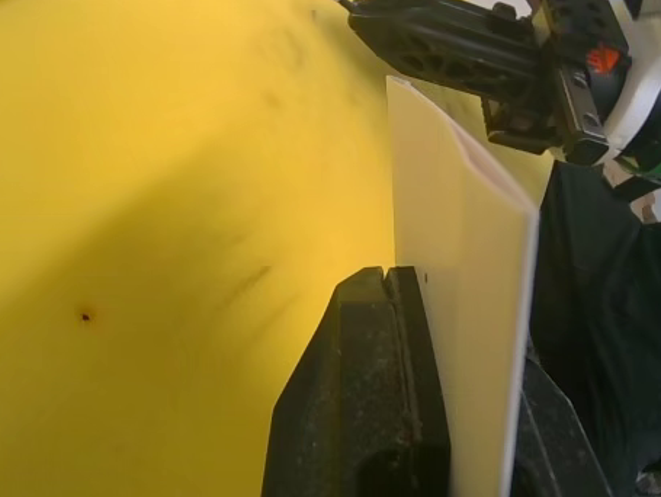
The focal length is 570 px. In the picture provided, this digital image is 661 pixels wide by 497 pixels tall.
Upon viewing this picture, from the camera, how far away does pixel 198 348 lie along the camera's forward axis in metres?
0.132

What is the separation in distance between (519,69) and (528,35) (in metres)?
0.017

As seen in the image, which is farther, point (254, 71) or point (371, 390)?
point (254, 71)

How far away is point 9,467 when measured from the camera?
0.324 feet

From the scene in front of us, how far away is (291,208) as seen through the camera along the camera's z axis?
17.4 centimetres

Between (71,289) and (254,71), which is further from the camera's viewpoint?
(254,71)

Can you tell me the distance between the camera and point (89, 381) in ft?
0.370

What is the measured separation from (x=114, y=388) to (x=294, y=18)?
15.7cm

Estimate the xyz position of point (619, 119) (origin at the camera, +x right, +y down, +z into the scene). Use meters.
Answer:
(0.112, -0.050, 0.217)

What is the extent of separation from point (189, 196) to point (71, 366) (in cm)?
5.3

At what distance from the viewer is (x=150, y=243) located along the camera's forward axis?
0.134 m

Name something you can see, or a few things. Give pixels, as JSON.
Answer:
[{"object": "box", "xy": [461, 329]}]

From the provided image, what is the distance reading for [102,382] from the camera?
4.49 inches

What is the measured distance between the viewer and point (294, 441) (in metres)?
0.062

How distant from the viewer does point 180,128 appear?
15.6 centimetres

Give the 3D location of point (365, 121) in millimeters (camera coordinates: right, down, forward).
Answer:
(13, -50, 223)

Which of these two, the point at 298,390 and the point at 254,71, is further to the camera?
the point at 254,71

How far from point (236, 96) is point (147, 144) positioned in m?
0.041
